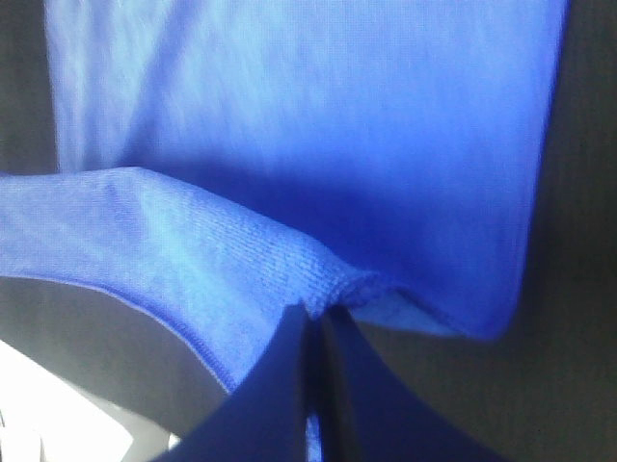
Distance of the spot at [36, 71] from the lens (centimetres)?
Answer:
33.4 cm
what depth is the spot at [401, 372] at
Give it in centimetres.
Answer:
21.8 cm
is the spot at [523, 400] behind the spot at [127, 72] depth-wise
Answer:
no
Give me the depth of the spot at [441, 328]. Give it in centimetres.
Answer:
20.4 cm
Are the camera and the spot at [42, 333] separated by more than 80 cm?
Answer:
no
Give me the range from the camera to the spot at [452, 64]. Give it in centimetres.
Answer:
18.4 cm
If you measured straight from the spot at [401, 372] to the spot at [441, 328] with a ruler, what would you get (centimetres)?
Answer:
3.0 cm
